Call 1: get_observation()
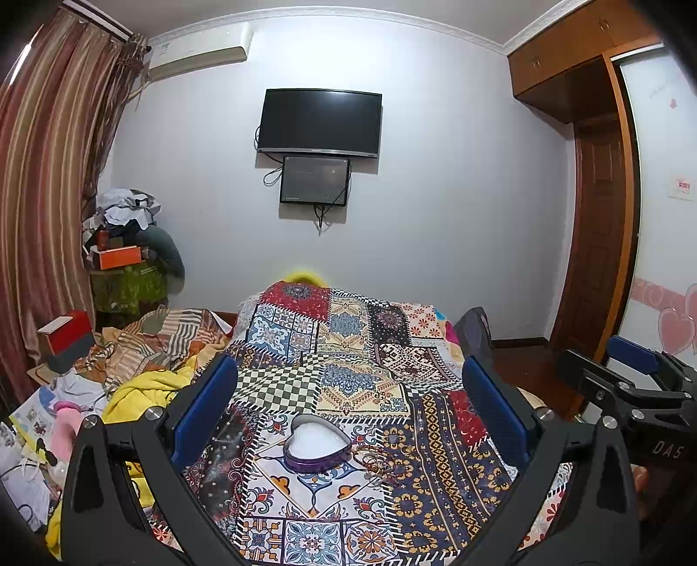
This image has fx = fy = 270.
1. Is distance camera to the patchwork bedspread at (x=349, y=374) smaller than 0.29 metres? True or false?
false
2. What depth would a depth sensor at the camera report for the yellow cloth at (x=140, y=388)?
0.42 metres
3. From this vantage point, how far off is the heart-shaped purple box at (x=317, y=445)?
0.34 metres
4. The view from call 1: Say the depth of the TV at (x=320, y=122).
1.39 metres
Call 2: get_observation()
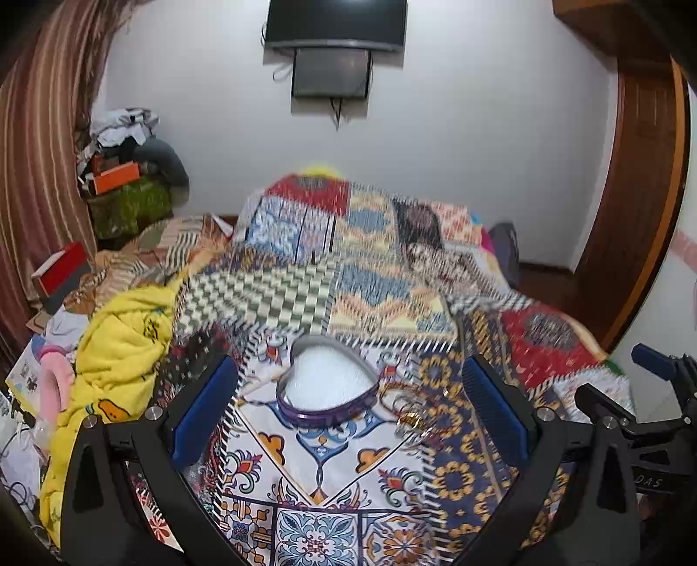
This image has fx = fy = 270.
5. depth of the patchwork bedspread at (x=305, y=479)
0.18 metres
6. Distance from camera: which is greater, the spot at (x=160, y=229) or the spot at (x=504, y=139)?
the spot at (x=504, y=139)
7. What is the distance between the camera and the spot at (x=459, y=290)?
0.57 metres
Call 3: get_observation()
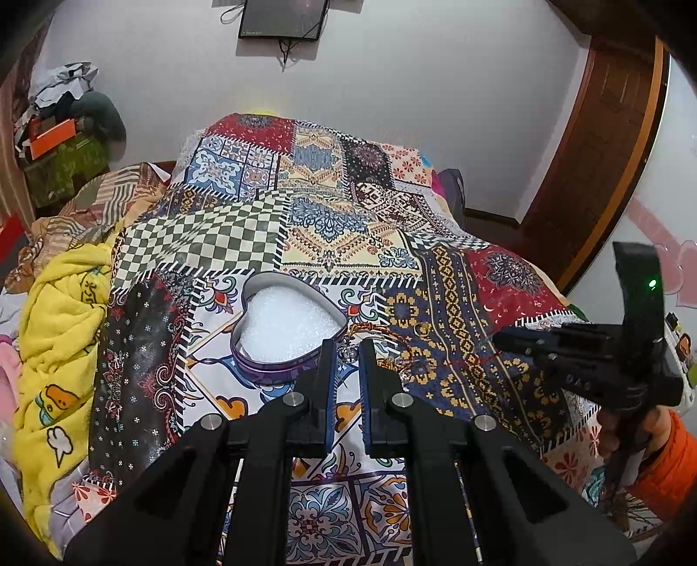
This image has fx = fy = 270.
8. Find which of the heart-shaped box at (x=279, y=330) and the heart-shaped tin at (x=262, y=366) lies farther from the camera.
the heart-shaped box
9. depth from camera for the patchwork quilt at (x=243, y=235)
0.30 metres
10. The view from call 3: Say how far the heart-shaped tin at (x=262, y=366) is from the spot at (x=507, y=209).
2.36 metres
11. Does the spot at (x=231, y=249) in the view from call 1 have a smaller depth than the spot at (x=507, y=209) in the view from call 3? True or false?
true
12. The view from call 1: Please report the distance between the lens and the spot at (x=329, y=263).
1.68 metres
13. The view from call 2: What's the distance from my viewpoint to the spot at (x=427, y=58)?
1.04 metres
